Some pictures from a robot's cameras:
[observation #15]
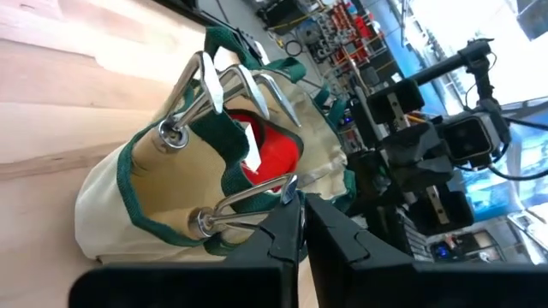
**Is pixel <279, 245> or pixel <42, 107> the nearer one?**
Pixel <279, 245> is closer to the camera.

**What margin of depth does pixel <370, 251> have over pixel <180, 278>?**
Pixel <370, 251> sits 2.7 cm further back.

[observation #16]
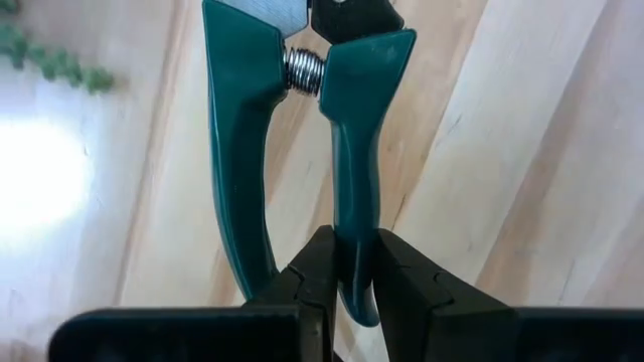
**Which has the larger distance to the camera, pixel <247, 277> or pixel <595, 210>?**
Pixel <595, 210> is the farther one.

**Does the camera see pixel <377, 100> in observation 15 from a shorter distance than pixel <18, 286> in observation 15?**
No

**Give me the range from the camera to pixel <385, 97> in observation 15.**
It's about 37.2 cm away.

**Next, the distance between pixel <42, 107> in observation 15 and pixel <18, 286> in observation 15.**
I'd say 14.4 cm.

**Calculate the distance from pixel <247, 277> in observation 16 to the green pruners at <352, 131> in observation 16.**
Close to 5.5 cm.

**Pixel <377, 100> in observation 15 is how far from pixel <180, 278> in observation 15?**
approx 38.3 cm

